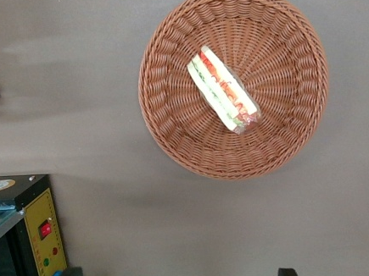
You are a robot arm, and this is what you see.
Q1. From where this photo was taken, how far away is the sandwich at (222, 88)? Measure in meters. Round it.
A1. 0.47 m.

Q2. What's the distance to the point at (140, 131) from the camera position? Measure in meters. Round it.
A2. 0.60 m.

Q3. Is the point at (153, 250) more than 0.38 m from where the picture was taken? Return a boolean.
A3. True

Q4. How much distance separates the camera from the point at (110, 219)? Measure in meters. Round it.
A4. 0.64 m.

Q5. Need to know the nearer one: the point at (285, 58) or the point at (156, 253).
A5. The point at (285, 58).

Q6. what's the real distance the point at (153, 250) to the sandwich at (222, 88)
Measure in meters. Round it.
A6. 0.37 m.

